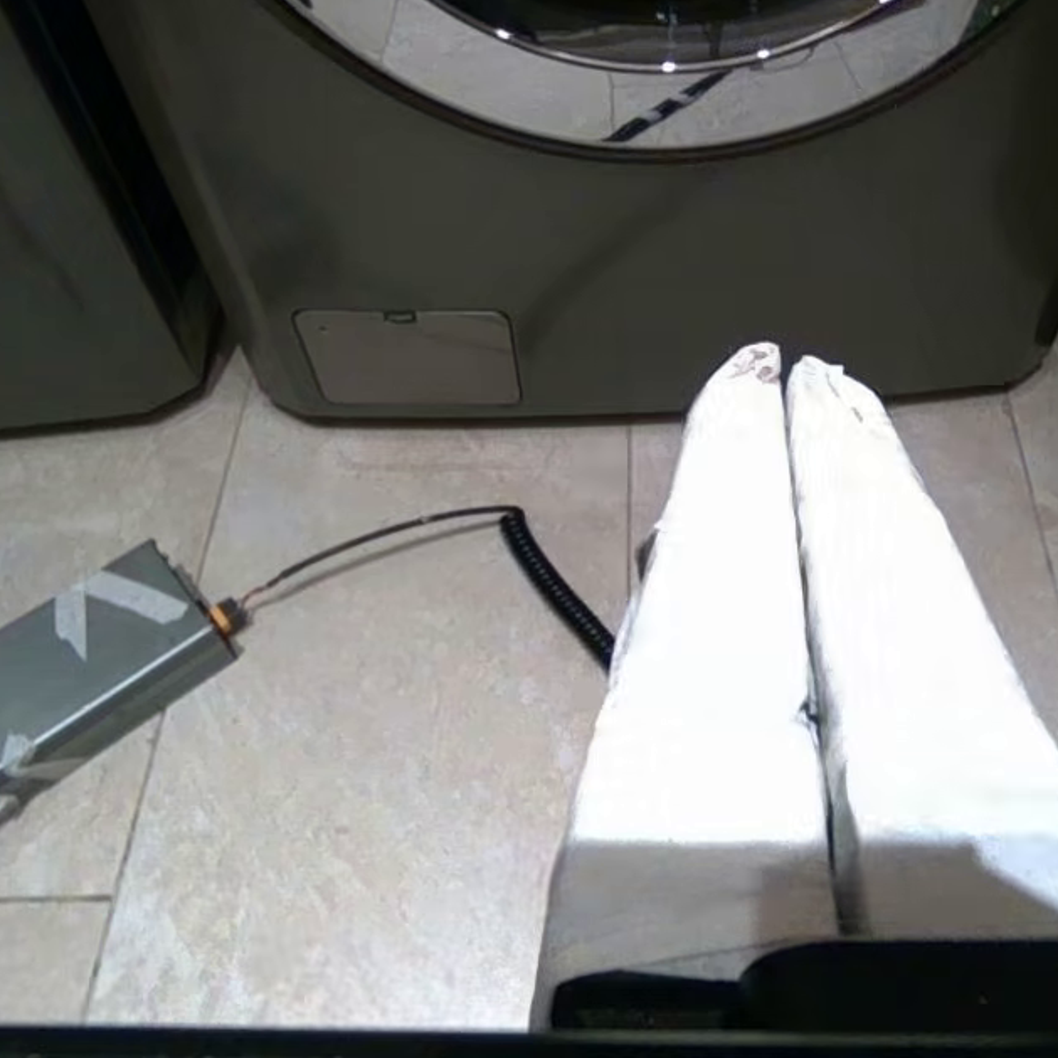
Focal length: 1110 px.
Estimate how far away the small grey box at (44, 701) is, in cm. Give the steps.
True size ≈ 10.9 cm
Endpoints: (0, 630), (82, 763)
Size in pixels = √((82 − 0)² + (763 − 630)²) = 156 px
Depth = focal length × true size ÷ size in pixels = 1110 × 10.9 ÷ 156 = 77.6 cm
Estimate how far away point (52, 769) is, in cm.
74.2
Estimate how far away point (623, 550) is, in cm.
87.1
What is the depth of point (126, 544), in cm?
86.5
